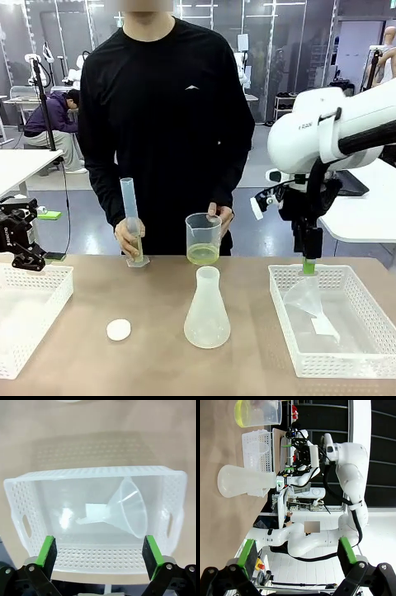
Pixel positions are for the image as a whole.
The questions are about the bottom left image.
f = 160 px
How far are the surface at (x=96, y=402) and the surface at (x=60, y=460) from each other? Answer in cm.
approximately 12.7 cm

Which object lies further away from the lens, the surface at (x=96, y=402) or the surface at (x=34, y=440)?
the surface at (x=34, y=440)

is the surface at (x=60, y=460) closer than 20 cm to the camera
no

